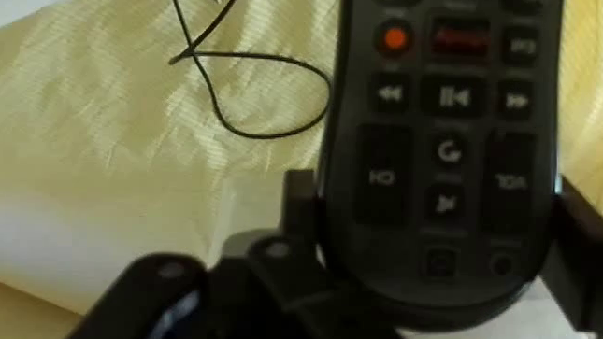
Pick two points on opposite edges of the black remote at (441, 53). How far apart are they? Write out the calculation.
Actual span ≈ 4.4 cm
Edge pixels: (338, 48), (558, 59)
Span in the image = sqrt((558 - 338)^2 + (59 - 48)^2) = 220 px
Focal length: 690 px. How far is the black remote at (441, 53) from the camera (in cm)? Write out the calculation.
Depth = focal length * actual span / span in the image = 690 * 4.4 / 220 = 13.8 cm
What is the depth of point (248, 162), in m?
0.91
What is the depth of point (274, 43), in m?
0.74
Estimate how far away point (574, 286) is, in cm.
13.8
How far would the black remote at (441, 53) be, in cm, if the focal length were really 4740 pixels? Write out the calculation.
Depth = focal length * actual span / span in the image = 4740 * 4.4 / 220 = 94.8 cm
